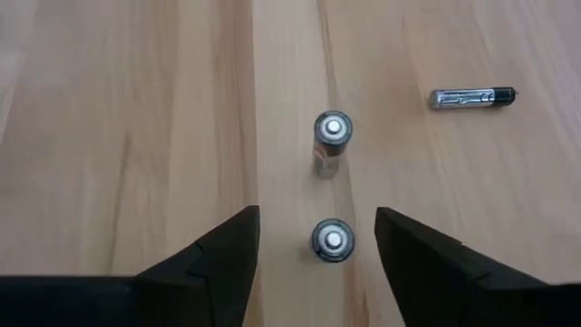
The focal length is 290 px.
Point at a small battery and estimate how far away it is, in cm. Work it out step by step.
Location: (331, 237)
Edges: (333, 218), (333, 262)
Span in pixels = 262 - 218 = 44 px
Real span ≈ 1.3 cm
Depth = focal length · real span / span in pixels = 290 · 1.3 / 44 = 8.6 cm
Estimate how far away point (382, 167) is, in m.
0.149
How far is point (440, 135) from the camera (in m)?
0.155
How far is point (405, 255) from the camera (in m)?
0.083
